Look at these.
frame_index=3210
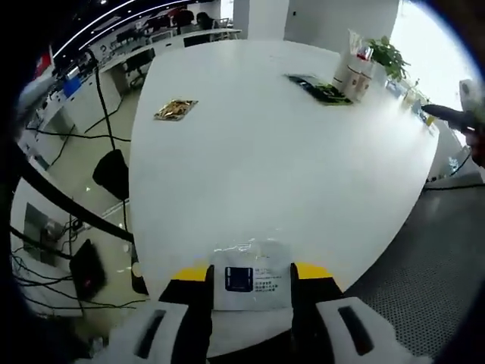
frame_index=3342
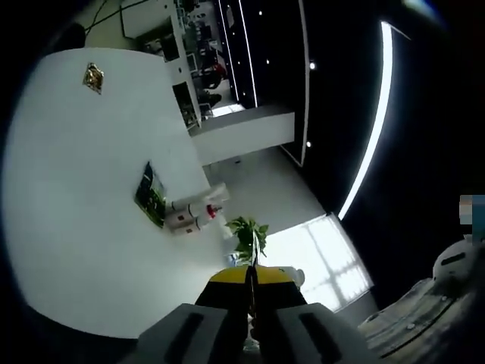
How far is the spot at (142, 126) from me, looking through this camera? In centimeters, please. Roughly 35.4 centimetres.
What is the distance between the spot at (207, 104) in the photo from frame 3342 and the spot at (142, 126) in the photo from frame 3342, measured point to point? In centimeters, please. I get 317.8 centimetres.
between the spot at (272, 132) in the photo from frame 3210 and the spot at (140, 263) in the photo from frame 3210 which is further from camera The spot at (272, 132) in the photo from frame 3210 is the farther one.
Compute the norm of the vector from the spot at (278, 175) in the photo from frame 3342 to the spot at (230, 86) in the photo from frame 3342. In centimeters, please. 423.4 centimetres or so.
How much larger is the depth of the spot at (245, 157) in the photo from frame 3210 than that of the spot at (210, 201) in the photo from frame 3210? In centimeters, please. Around 2.8 centimetres deeper.
